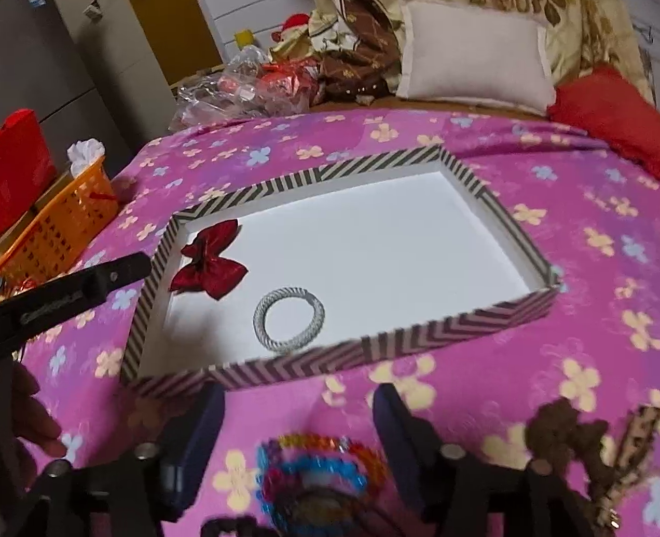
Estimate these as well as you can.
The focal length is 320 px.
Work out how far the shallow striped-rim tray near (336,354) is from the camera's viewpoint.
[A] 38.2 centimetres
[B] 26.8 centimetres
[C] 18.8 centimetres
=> C
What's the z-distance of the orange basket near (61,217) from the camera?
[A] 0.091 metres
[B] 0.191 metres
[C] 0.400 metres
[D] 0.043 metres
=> C
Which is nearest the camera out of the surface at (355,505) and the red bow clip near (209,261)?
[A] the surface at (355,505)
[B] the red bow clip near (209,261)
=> A
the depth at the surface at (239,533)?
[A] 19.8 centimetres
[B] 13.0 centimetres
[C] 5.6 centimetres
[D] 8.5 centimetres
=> B
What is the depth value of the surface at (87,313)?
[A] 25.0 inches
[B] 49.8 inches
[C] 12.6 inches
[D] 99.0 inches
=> C
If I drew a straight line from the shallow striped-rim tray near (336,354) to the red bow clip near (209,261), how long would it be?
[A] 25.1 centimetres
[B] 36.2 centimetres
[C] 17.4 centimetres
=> C
